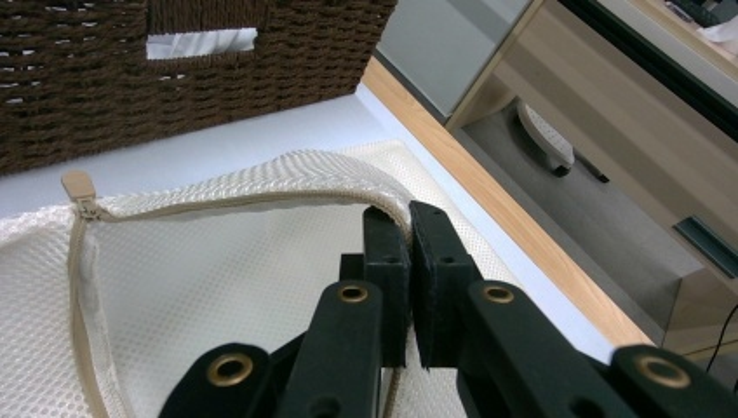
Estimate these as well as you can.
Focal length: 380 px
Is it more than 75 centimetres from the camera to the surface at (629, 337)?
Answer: No
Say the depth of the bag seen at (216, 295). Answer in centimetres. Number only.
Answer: 23.1
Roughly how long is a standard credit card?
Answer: A standard credit card is about 8.6 centimetres long.
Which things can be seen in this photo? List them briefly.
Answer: Woven basket, white mesh zippered bag, black gripper, table, drawers
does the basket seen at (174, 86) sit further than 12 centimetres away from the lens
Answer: Yes
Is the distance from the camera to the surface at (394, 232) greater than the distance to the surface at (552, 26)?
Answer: No
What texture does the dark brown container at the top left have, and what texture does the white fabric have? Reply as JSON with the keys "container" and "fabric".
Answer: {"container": "woven", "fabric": "mesh"}
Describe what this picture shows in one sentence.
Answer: A black gripper pinches the zippered edge of a white mesh bag lying on a white table beside a dark brown woven basket.
